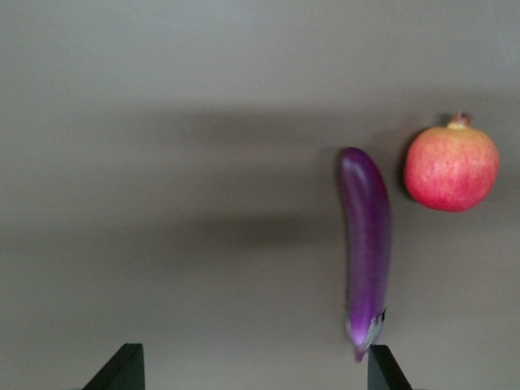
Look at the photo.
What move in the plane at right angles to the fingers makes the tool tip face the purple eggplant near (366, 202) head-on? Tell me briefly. Shift it 0.087 meters right and 0.052 meters up.
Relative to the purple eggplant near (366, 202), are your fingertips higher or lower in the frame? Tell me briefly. The fingertips are lower in the frame.
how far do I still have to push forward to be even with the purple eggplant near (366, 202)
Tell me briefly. Around 0.185 meters forward.
